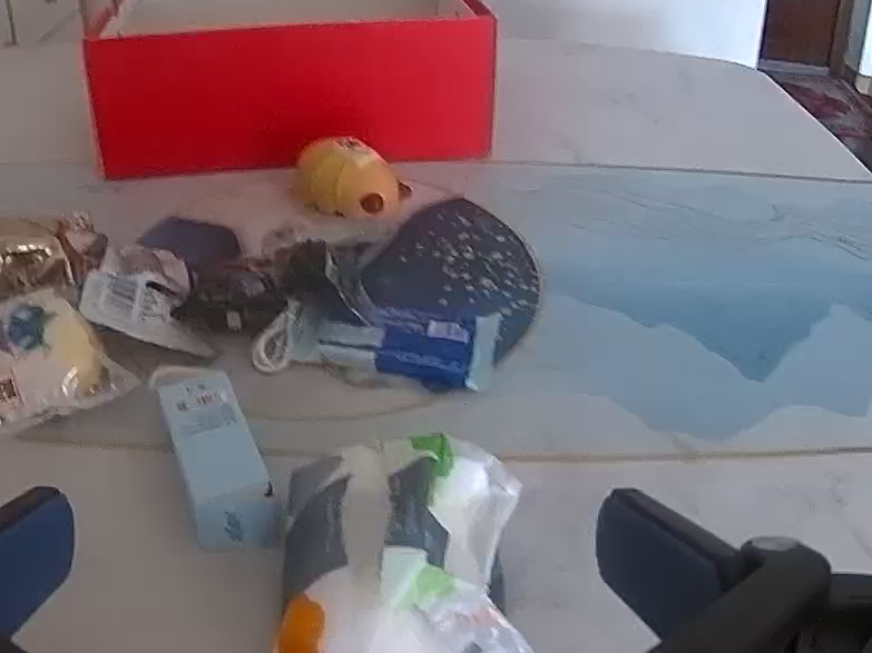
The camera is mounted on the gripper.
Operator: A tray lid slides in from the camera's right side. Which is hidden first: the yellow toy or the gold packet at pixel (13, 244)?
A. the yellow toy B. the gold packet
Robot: A.
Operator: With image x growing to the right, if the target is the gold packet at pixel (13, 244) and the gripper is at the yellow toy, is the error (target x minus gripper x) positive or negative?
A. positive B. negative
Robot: B.
